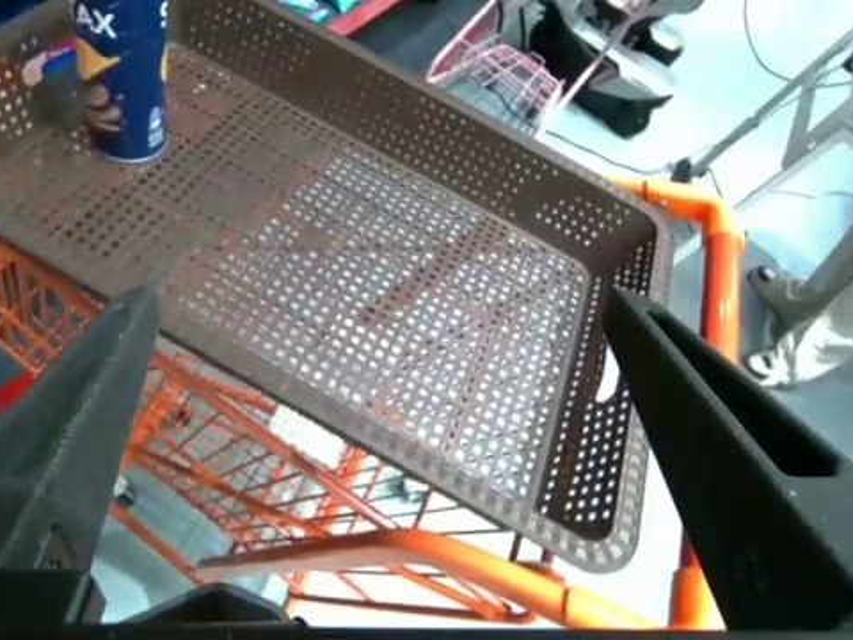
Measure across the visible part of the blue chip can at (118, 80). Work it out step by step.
Physical size ~ 5.7 cm
Edges: (84, 80), (164, 80)
Apparent size = 164 - 84 = 80 px
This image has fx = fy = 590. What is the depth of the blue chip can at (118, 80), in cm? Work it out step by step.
Distance from the camera = focal length * physical size / apparent size = 590 * 5.7 / 80 = 42.0 cm
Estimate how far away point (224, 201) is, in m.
0.51
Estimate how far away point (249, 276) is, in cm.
48.2
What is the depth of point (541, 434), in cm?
45.4
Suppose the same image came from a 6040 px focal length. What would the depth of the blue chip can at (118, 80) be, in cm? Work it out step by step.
Distance from the camera = focal length * physical size / apparent size = 6040 * 5.7 / 80 = 430.4 cm
